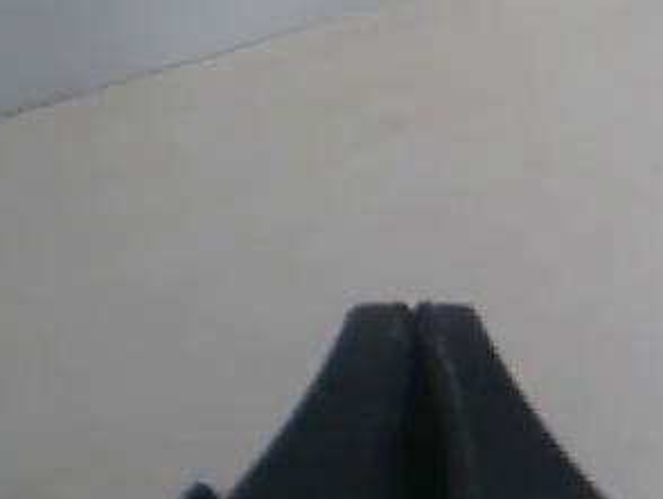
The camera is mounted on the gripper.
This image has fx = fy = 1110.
**Who's closer to the camera, the point at (504, 48) or the point at (34, 355)?
[a] the point at (504, 48) [b] the point at (34, 355)**
b

**Which is further off, the point at (168, 272) or the point at (474, 89)?
[a] the point at (474, 89) [b] the point at (168, 272)**
a

**How far into the scene is the point at (100, 409), counting from the camera?
[a] 0.551 m [b] 1.052 m**
a

